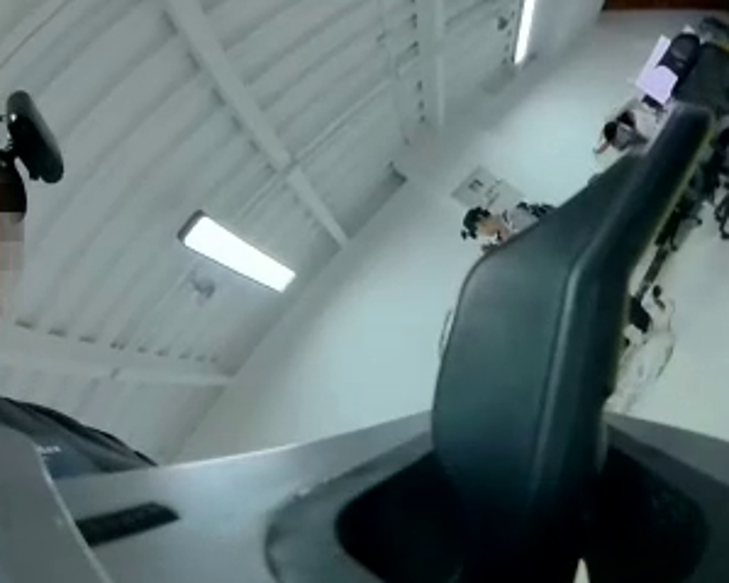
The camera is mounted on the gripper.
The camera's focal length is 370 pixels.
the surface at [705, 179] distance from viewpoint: 6 ft
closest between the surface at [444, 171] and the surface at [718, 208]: the surface at [718, 208]
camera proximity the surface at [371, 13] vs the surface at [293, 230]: the surface at [371, 13]
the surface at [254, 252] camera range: 8 ft
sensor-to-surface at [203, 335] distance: 11 ft
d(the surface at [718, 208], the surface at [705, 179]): 1 ft
